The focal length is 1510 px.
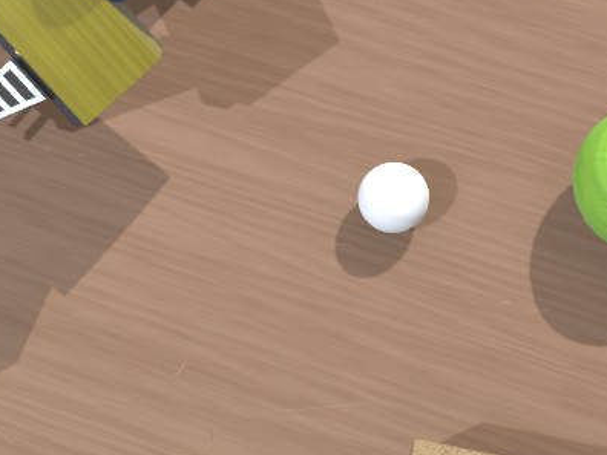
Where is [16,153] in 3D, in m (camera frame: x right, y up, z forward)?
(-0.171, 0.044, 0.890)

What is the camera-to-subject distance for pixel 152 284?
2.834 feet

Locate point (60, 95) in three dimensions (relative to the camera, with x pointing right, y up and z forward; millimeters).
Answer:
(-122, 66, 750)

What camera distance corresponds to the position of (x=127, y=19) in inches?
29.73

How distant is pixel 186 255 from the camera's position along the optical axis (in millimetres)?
869

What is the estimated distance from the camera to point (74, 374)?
0.848 metres

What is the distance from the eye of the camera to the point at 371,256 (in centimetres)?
86.6

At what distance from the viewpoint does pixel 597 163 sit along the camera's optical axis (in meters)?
0.814

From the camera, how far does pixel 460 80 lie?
2.949 ft

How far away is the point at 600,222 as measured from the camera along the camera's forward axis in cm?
82.2

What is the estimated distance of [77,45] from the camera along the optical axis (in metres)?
0.744
